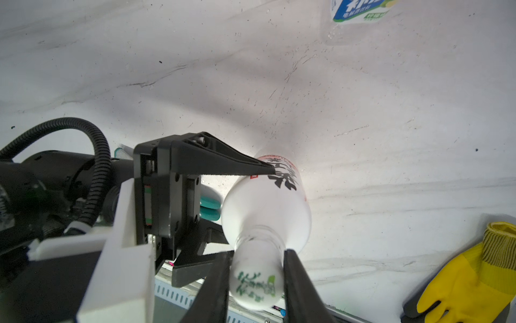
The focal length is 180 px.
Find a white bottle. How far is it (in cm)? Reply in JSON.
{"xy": [266, 214], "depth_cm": 12.5}
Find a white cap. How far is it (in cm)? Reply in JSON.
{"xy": [257, 267], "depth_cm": 8.6}
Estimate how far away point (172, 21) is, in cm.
30.4
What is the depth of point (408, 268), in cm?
32.4
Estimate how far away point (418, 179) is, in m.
0.297
